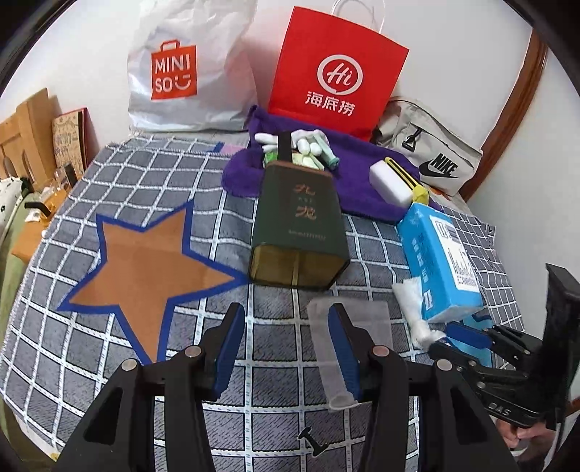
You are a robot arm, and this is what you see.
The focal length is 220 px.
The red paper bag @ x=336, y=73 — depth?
Depth: 30.0 centimeters.

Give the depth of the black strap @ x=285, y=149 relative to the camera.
The depth is 30.4 centimeters.

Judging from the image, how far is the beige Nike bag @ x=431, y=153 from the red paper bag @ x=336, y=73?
It comes to 28.0 centimeters.

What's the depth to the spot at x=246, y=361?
I'd estimate 16.2 centimeters.

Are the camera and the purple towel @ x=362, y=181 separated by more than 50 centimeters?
no

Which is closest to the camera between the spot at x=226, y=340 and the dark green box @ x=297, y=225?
The spot at x=226, y=340.

